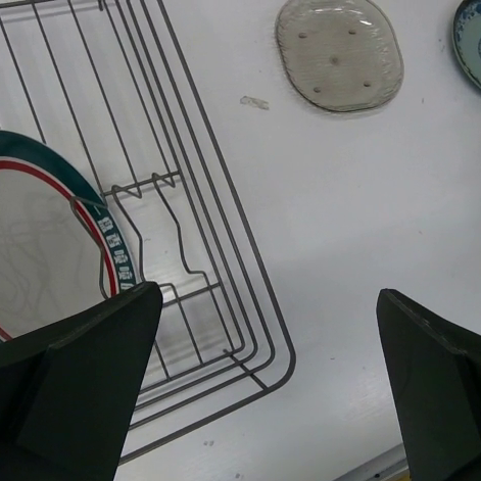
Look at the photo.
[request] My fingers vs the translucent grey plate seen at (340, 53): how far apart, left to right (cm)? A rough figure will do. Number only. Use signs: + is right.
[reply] 7
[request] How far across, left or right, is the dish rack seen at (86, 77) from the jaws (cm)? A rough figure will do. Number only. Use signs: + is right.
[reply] -19
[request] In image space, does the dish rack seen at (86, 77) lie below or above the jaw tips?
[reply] above
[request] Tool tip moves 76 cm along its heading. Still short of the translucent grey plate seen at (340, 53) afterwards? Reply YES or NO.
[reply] NO
